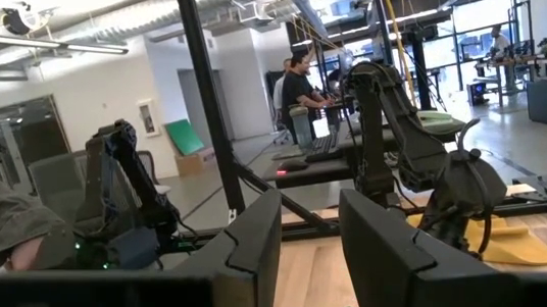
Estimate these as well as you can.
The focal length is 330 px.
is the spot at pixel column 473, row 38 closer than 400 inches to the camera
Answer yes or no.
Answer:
yes
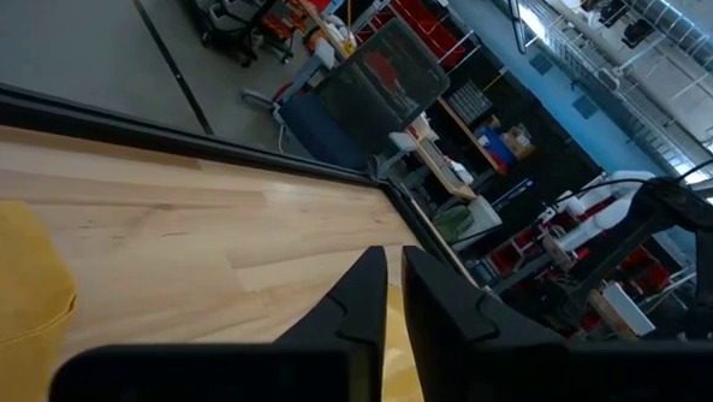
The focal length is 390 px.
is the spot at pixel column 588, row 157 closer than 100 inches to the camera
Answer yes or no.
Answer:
no
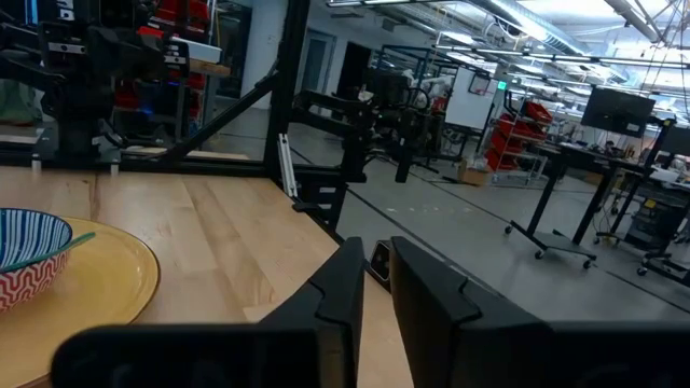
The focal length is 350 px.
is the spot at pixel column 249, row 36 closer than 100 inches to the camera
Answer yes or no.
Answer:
no
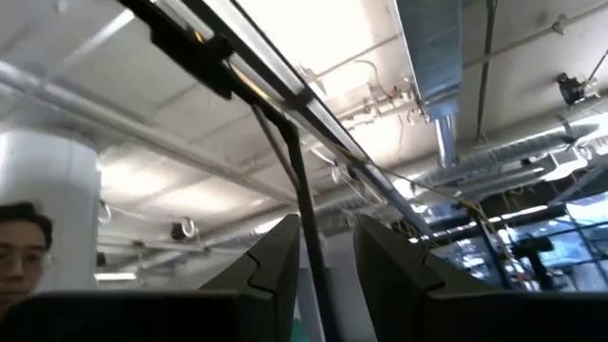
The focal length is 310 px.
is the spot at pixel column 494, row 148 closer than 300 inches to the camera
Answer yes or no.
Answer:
yes
